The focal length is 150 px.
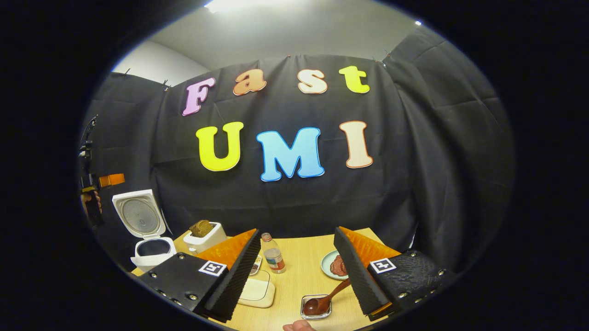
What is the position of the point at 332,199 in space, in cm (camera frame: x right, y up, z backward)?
(20.2, -19.9, -79.4)

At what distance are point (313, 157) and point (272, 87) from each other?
1.890ft

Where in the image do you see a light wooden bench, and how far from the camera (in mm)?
(298, 271), 445 mm

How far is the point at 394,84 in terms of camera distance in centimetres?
75.6

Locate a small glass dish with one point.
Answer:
[323, 316]

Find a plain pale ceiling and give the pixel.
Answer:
(285, 37)

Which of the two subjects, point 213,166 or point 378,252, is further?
point 213,166

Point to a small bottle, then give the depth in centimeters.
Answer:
(274,257), 41.8 centimeters

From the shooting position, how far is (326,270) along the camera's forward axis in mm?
417

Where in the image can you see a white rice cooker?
(147,230)

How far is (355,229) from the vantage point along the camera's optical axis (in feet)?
2.543

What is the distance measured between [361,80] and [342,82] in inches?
6.58

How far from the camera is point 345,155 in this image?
2.604 ft

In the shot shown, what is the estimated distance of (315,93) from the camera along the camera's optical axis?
0.811 m

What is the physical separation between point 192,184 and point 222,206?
10.62 inches

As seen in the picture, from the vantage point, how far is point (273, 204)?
81.1 cm

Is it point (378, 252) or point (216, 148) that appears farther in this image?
point (216, 148)

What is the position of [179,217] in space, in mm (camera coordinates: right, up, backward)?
(-820, -396, -752)

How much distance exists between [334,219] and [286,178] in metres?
0.387

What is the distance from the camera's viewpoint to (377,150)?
785mm

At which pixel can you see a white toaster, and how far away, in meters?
(208, 239), 0.463 meters

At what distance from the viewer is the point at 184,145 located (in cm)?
77.8
